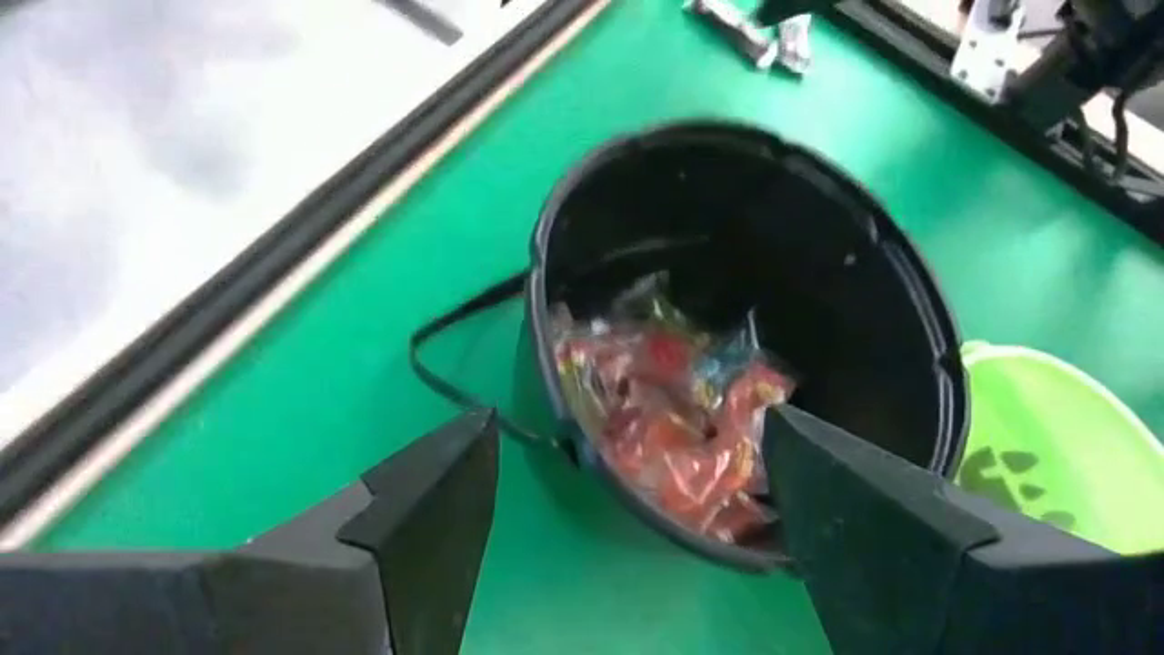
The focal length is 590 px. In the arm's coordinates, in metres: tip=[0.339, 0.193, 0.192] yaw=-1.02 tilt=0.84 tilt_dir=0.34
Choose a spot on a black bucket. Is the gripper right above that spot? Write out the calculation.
Black bucket: pixel (701, 201)
Where the gripper would land: (512, 555)
Offset right in the image ≈ 0.072 m
Offset up in the image ≈ 0.153 m
Image right, in the arm's axes = (cos(yaw), sin(yaw)) = (cos(-1.02), sin(-1.02)) = (0.523, -0.852)
Image up, in the arm's axes = (-sin(yaw), cos(yaw)) = (0.852, 0.523)
Move = offset right × image right + offset up × image up = 0.072 × (0.523, -0.852) + 0.153 × (0.852, 0.523) = (0.168, 0.019) m
Target = tip + move = (0.339, 0.193) + (0.168, 0.019) = (0.507, 0.212) m
Length of the move = √(0.168² + 0.019²) = 0.169 m
Lined up (within 0.02 m)? 0.169 ≥ 0.02, so no
